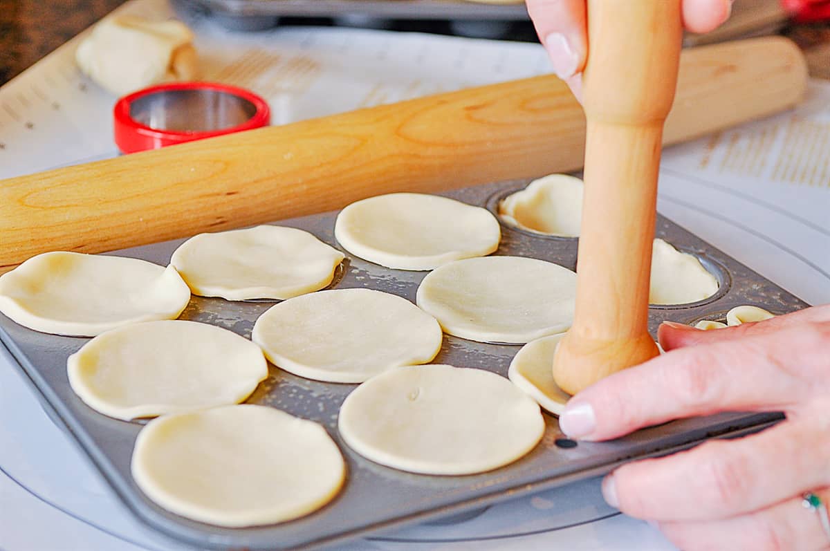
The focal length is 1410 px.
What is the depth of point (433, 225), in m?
0.536
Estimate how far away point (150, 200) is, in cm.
52.7
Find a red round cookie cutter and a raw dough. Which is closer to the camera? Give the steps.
Red round cookie cutter: at (184, 114), depth: about 64.8 cm
Raw dough: at (237, 464), depth: about 38.8 cm
Comparison: 38.8 < 64.8
Closer: raw dough
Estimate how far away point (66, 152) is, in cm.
65.9
